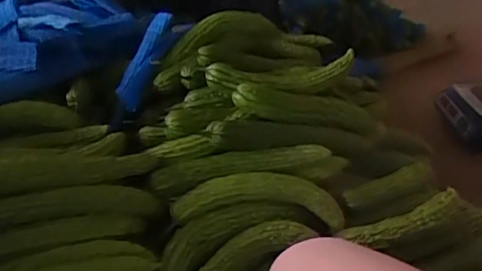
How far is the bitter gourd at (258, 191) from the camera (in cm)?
72.5
